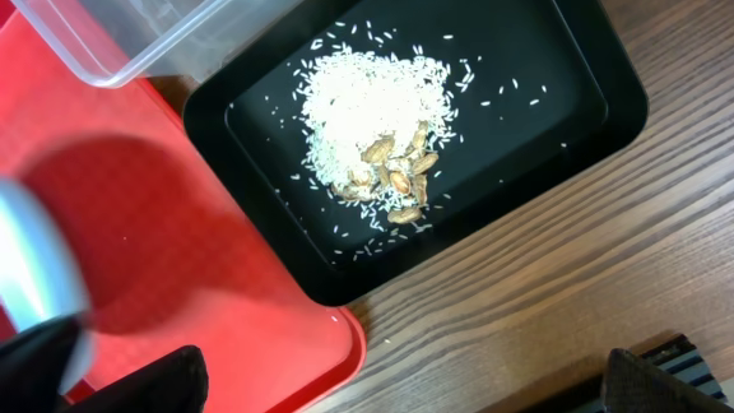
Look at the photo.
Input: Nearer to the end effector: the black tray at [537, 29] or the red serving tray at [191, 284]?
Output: The black tray
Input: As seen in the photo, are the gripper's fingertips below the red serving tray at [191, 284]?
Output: Yes
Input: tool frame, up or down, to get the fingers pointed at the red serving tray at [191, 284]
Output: Down
